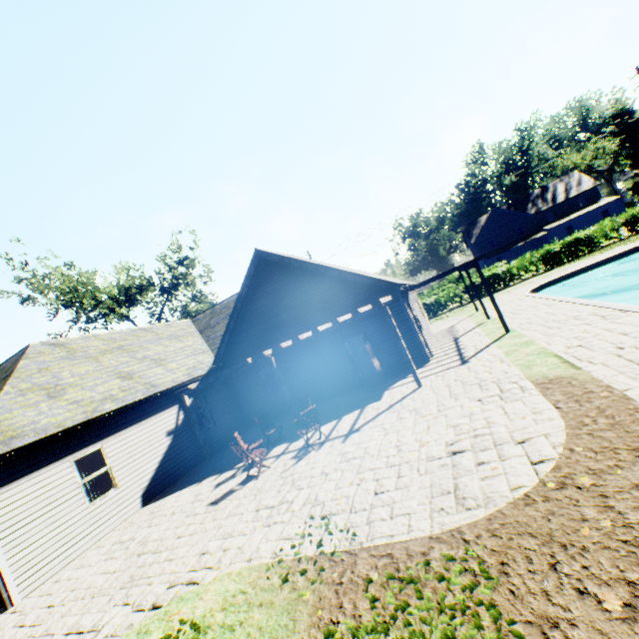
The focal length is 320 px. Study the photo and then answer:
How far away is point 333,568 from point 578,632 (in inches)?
107

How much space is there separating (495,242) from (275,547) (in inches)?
2636

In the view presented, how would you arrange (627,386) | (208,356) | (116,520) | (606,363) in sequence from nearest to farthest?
(627,386) → (606,363) → (116,520) → (208,356)

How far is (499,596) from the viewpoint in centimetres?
302

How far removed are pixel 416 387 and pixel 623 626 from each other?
827 centimetres

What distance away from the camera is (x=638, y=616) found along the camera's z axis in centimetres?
244

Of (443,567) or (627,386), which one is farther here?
(627,386)

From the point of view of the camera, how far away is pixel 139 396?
12.2m

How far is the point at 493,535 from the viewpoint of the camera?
371cm

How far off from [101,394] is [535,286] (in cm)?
2466

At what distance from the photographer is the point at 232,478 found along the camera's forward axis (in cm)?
976

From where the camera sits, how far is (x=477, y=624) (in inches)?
112

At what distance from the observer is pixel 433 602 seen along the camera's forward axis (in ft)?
10.5

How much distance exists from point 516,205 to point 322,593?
73.3m

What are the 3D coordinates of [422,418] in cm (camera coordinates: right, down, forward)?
(256, 246, 790)

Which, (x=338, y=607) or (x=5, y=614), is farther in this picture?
(x=5, y=614)

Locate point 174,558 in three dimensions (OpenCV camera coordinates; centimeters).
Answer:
(-294, 484, 646)

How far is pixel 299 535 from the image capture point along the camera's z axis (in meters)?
5.37

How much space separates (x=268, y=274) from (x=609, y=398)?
514 inches

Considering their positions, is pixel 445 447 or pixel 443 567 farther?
pixel 445 447

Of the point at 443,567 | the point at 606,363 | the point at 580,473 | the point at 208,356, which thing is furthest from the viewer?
the point at 208,356

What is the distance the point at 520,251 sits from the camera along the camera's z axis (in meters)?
58.9

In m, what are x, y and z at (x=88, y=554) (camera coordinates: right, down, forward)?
(-6.35, 6.46, 8.77)
